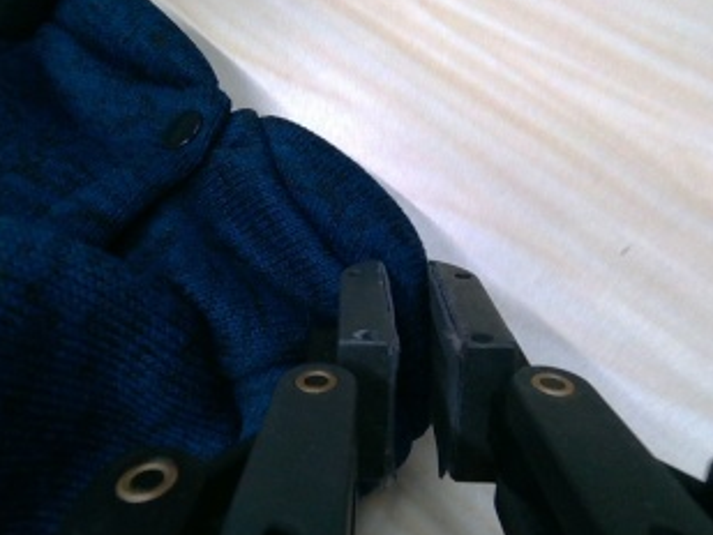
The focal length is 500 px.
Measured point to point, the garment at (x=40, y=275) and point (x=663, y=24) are 18.6cm apart.
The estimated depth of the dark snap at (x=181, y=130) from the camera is 11.2cm.
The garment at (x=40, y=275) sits 7.8cm from the camera.
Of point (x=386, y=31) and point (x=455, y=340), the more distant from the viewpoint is point (x=386, y=31).
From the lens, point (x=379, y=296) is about 8.3cm away.
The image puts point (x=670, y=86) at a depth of 14.9cm.
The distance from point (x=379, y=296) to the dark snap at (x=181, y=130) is 6.3cm.
